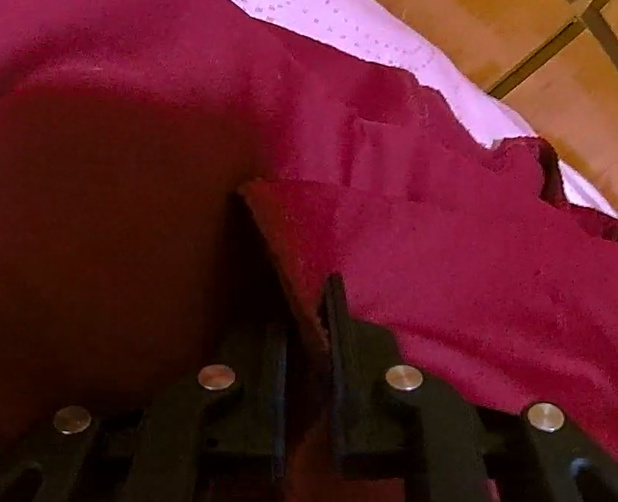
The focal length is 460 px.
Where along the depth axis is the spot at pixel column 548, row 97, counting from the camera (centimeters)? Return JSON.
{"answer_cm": 43.9}
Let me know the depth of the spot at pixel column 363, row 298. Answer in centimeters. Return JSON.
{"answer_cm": 14.6}
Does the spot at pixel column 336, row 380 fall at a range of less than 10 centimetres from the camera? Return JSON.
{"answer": true}
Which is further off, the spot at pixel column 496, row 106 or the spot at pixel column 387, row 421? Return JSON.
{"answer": "spot at pixel column 496, row 106"}
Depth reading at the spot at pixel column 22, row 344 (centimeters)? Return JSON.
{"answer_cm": 7.4}
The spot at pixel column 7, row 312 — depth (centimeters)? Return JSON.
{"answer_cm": 7.2}
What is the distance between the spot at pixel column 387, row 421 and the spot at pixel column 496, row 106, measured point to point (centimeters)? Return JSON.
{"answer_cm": 32.5}
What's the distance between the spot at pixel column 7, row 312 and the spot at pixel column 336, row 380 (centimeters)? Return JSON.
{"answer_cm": 6.2}
